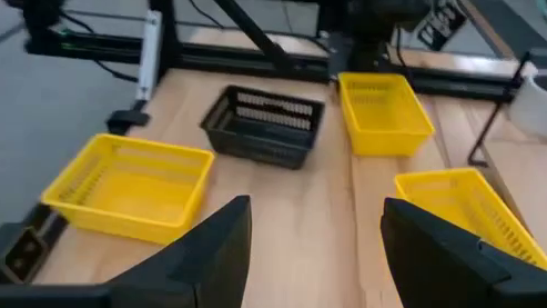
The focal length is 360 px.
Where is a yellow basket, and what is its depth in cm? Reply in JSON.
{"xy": [125, 192], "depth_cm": 44.1}
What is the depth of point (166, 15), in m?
0.61
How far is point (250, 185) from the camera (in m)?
0.47
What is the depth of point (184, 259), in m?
0.07
